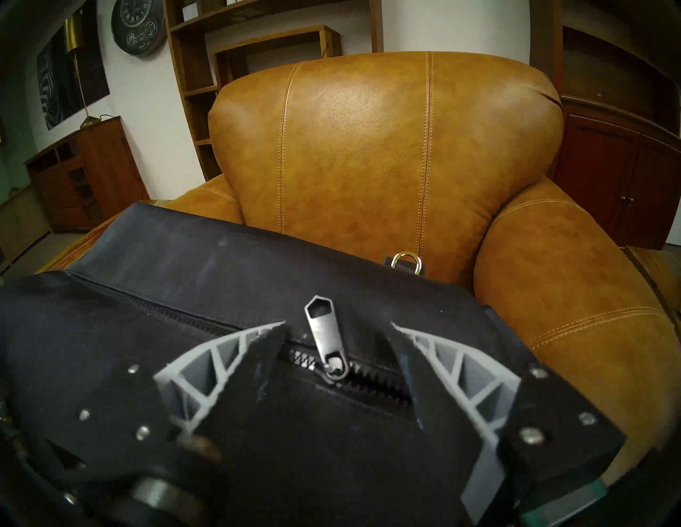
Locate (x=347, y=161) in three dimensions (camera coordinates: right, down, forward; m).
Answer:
(0.020, -0.182, 0.478)

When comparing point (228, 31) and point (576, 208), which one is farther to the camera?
point (228, 31)

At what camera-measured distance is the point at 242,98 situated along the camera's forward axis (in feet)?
1.817

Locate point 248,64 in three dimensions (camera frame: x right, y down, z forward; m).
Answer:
(-0.522, -1.154, 1.389)

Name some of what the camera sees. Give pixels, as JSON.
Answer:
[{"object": "zipper", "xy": [369, 375]}]

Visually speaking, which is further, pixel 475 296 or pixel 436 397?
pixel 475 296

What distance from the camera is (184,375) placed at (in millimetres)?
69

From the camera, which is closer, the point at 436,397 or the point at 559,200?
the point at 436,397

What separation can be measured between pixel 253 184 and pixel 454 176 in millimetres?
406

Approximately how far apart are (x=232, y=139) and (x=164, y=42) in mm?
1694

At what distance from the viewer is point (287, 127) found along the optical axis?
50.8 centimetres

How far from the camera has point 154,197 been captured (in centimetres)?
224.8

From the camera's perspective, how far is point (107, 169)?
1.790m

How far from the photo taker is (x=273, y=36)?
3.486 ft

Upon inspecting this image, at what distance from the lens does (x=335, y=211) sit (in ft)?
1.649

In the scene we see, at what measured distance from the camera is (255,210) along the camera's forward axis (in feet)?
1.869

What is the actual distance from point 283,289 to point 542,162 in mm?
589

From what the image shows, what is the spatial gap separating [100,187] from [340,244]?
7.776ft
